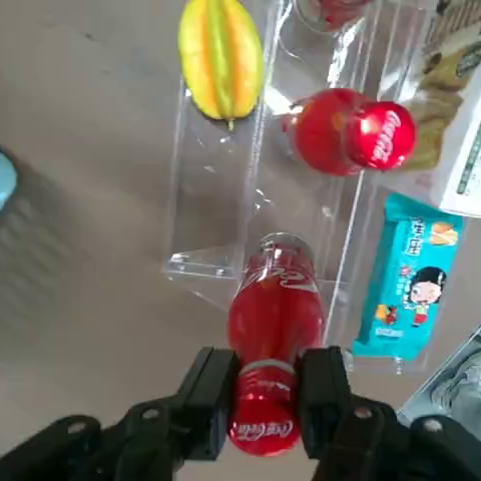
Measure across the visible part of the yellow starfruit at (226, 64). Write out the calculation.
Real size ≈ 7.0 cm
Opposite edges: (181, 64), (264, 64)
Apparent size = 264 − 181 = 83 px
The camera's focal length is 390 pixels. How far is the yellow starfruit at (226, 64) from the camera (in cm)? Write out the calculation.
Depth = focal length × real size / apparent size = 390 × 7.0 / 83 = 32.9 cm
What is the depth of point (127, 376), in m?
0.454
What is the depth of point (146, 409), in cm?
10.2
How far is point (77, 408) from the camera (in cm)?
45.6
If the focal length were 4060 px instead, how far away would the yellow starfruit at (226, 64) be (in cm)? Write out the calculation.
Depth = focal length × real size / apparent size = 4060 × 7.0 / 83 = 342.4 cm
